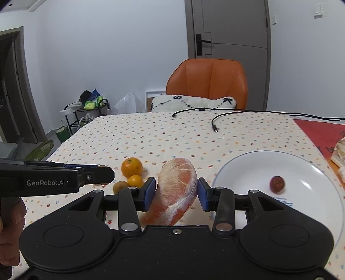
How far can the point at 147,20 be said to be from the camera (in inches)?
51.54

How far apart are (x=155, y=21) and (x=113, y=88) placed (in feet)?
3.055

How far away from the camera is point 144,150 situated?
352 mm

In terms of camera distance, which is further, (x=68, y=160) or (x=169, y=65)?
(x=169, y=65)

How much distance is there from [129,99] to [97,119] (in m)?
1.104

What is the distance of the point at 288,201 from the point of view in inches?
7.47

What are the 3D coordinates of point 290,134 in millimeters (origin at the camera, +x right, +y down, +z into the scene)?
(308, -22, 362)

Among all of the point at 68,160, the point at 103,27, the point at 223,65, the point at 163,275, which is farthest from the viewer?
the point at 103,27

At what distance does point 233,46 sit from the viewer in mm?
1362

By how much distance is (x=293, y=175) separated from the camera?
0.714ft

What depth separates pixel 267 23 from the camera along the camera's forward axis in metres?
1.135

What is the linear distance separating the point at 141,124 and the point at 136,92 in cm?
142.7

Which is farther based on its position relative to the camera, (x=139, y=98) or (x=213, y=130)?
(x=139, y=98)

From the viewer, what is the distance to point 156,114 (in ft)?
1.752

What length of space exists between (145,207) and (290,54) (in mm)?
1503

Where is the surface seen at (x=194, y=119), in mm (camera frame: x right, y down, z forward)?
(49, -68, 474)

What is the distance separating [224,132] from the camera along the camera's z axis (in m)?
0.395

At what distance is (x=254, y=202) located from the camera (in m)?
0.075

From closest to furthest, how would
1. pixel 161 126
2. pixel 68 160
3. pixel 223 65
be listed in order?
1. pixel 68 160
2. pixel 161 126
3. pixel 223 65

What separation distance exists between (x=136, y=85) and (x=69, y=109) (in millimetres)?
935

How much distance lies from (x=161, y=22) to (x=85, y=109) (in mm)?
1295

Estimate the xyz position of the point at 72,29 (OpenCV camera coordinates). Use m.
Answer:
(-1.330, -1.429, 1.328)

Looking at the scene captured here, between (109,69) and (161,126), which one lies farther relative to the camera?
(109,69)
